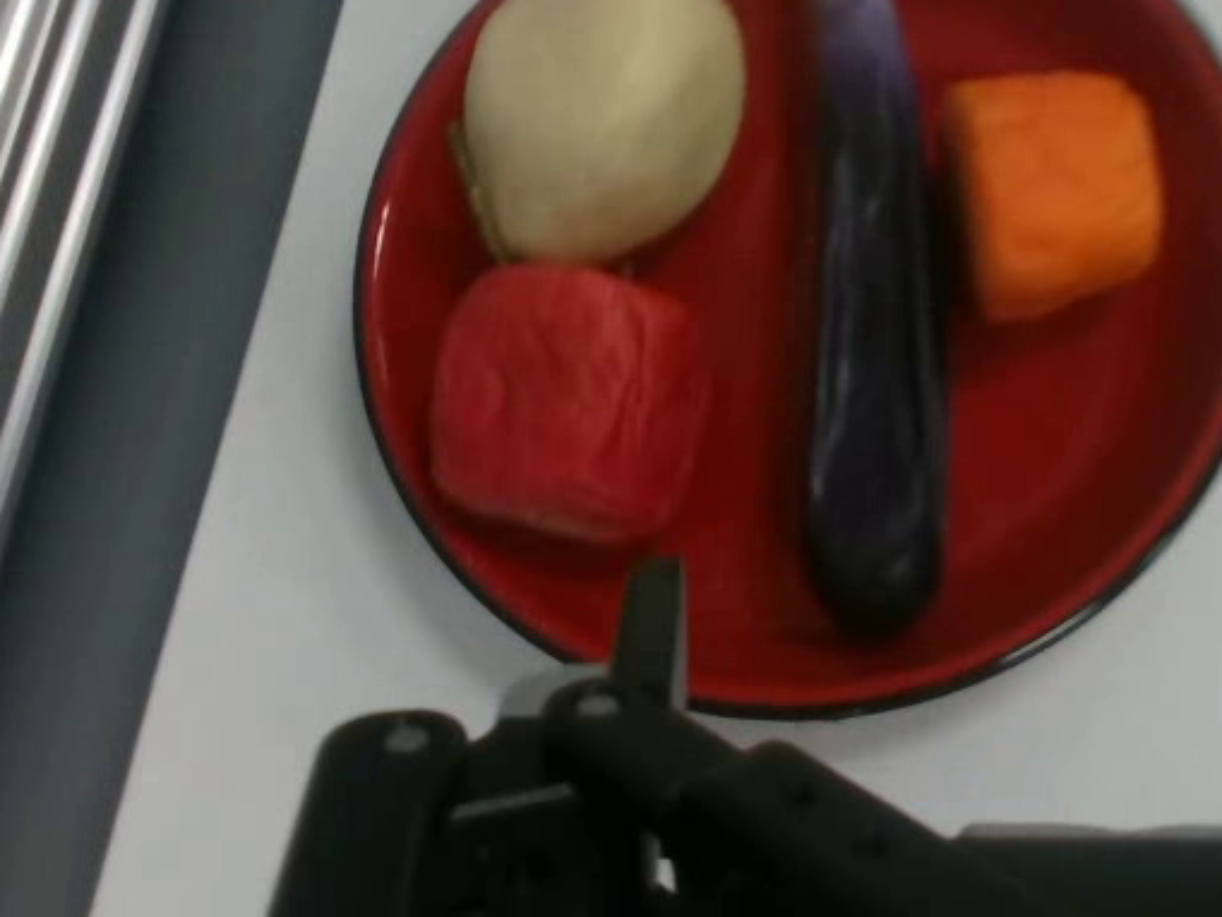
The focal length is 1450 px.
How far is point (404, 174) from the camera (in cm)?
41.2
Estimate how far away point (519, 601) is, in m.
0.371
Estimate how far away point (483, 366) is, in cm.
35.9
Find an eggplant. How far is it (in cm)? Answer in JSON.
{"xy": [877, 483], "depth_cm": 35.5}
